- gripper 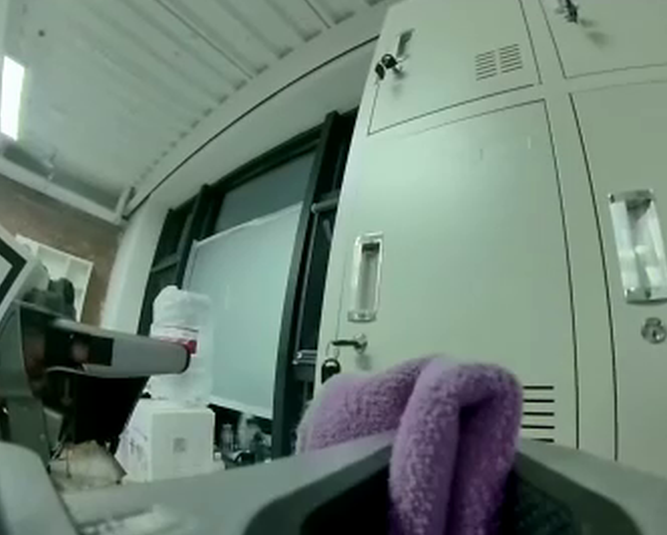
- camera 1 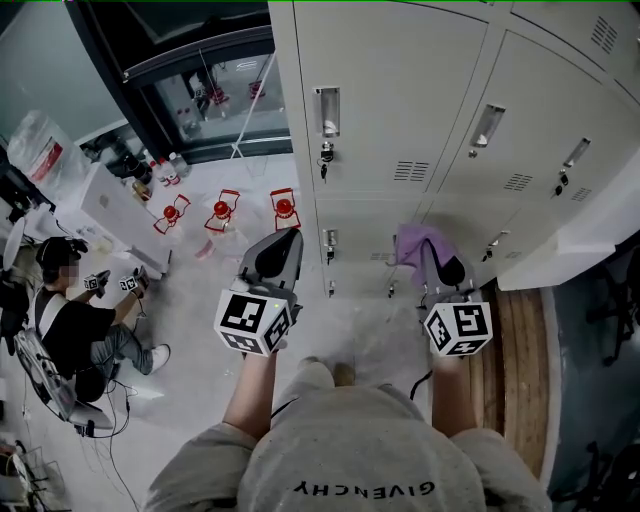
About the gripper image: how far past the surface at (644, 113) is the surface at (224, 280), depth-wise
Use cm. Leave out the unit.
221.0
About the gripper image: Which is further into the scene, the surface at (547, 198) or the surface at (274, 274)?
surface at (274, 274)
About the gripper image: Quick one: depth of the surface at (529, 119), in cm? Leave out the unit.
27.8
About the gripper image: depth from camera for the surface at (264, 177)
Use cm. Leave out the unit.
262.9
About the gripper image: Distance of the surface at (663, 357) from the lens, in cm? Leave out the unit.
13.2
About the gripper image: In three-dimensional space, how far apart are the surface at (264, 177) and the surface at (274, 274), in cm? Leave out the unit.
106.0
